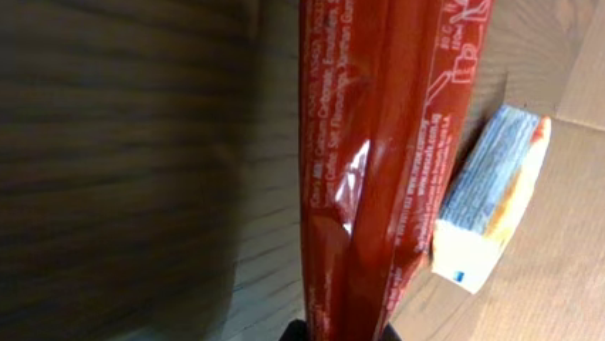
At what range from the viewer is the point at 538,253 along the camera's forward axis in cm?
51.0

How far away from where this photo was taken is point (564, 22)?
0.324m

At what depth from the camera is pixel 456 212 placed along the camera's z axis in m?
0.190

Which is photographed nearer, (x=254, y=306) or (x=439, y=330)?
(x=254, y=306)

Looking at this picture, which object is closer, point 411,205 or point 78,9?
point 78,9

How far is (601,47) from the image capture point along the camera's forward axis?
1.538 ft

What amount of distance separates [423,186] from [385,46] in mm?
22

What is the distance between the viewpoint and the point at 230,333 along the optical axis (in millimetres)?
94

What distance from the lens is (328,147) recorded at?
0.068 m

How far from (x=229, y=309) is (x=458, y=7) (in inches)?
2.65

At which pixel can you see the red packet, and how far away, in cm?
(369, 120), 6.6 cm

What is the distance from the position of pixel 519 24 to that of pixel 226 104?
190 millimetres

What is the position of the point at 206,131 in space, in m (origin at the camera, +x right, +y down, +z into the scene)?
(-0.014, -0.006, 0.070)

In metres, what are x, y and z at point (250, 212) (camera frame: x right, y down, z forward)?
(-0.009, 0.008, 0.086)

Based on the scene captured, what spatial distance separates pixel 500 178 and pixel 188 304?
15.5cm

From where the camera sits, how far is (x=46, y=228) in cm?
5.4

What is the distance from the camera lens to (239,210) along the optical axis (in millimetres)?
83

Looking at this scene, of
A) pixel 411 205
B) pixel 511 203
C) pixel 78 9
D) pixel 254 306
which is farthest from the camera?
pixel 511 203
